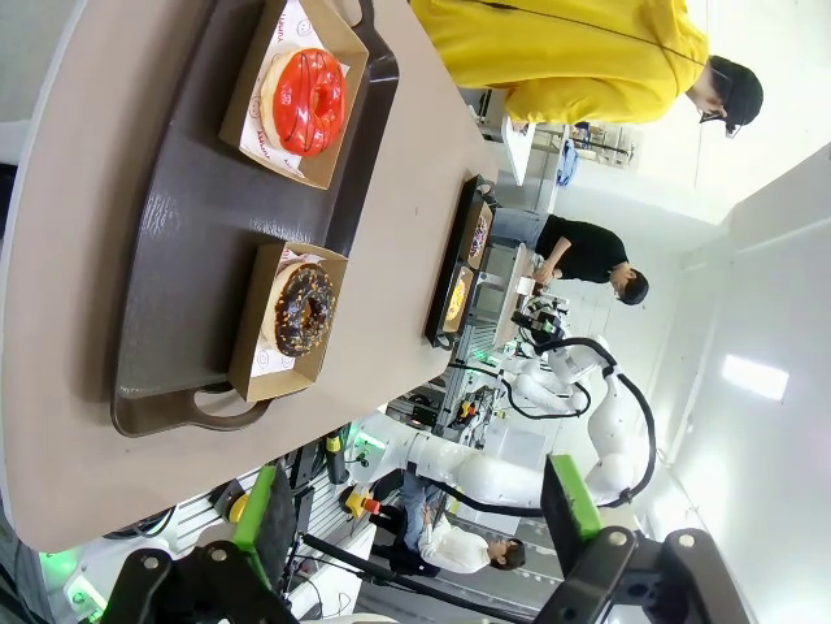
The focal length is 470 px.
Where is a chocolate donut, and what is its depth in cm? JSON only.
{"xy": [301, 302], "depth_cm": 43.5}
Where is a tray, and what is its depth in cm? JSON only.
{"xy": [214, 204], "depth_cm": 33.3}
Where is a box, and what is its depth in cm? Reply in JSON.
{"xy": [240, 130], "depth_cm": 29.4}
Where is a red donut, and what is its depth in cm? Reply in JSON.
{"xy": [304, 85], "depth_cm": 33.0}
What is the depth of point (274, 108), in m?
0.322
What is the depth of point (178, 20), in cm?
23.8
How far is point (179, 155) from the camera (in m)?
0.284
